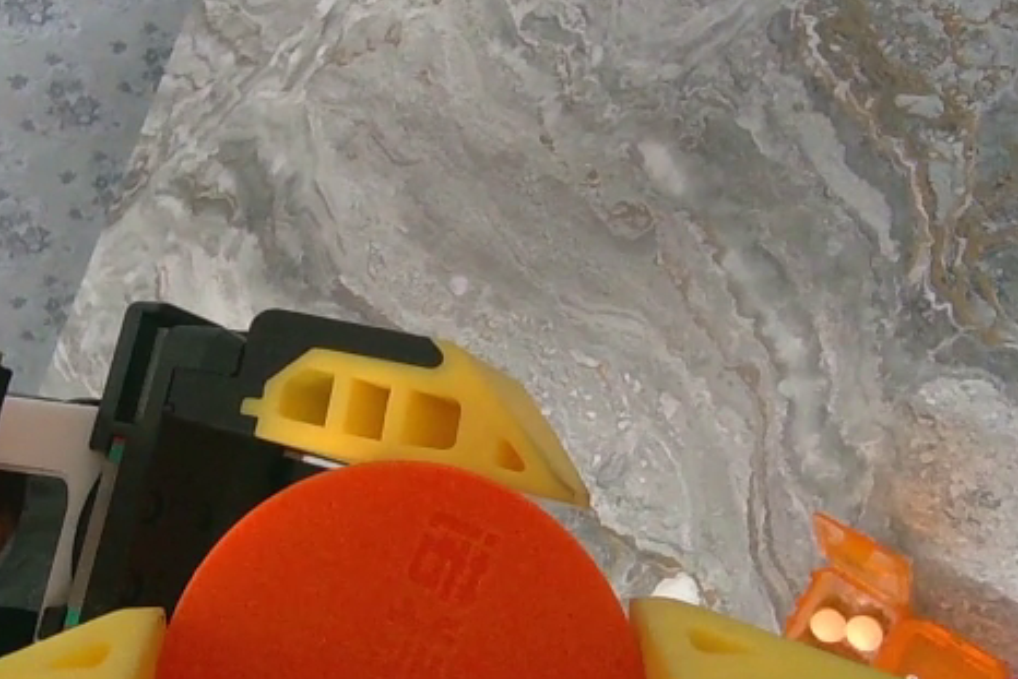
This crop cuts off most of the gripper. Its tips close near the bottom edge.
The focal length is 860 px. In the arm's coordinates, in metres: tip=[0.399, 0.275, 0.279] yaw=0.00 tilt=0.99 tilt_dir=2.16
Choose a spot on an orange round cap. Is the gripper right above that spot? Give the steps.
Orange round cap: at (400, 664)
Spot straight below the gripper: (397, 651)
Gap right in the picture ≈ 0.010 m
Gap up in the picture ≈ -0.001 m
Picture right, in the arm's axes = (cos(yaw), sin(yaw)) = (cos(0.00), sin(0.00)) = (1.000, 0.000)
Picture up, in the arm's axes = (-sin(yaw), cos(yaw)) = (0.000, 1.000)
Move = gap right × picture right + gap up × picture up = 0.010 × (1.000, 0.000) + (-0.001) × (0.000, 1.000) = (0.010, -0.001) m
New position = tip + move = (0.399, 0.275) + (0.010, -0.001) = (0.409, 0.274) m
Length of the move = √(0.010² + (-0.001)²) = 0.010 m
Lined up (within 0.02 m)? 0.010 < 0.02, so yes
